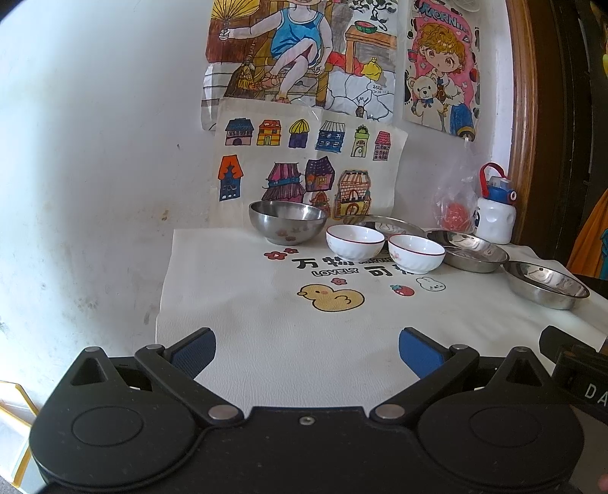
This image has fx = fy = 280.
Can you estimate how far the spot at pixel <285, 193> is from the red handle @ <484, 181>?

0.468 m

Quick one: depth of the steel bowl @ <287, 221>?

0.413 m

The red handle @ <484, 181> closer than the white bowls @ <415, 257>? True or false?

false

the depth at the wall @ <95, 152>?

0.368 m

Say the depth of the white tablecloth @ <266, 342>.

0.233 m

Roughly how much farther back than the spot at pixel <399, 433> is the spot at pixel <212, 95>?

0.350 m

